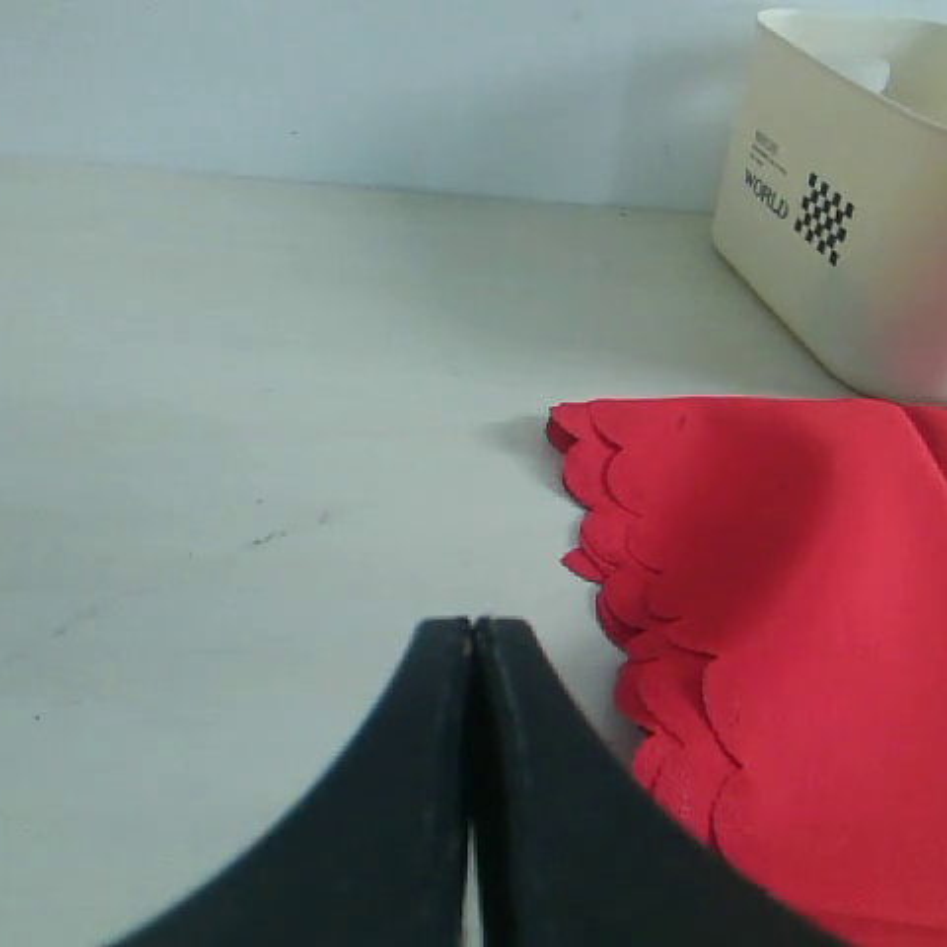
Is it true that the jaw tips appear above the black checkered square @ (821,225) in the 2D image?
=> no
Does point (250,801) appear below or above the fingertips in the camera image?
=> below
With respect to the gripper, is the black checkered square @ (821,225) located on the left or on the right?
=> right
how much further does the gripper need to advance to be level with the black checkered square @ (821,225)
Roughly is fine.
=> approximately 16 inches
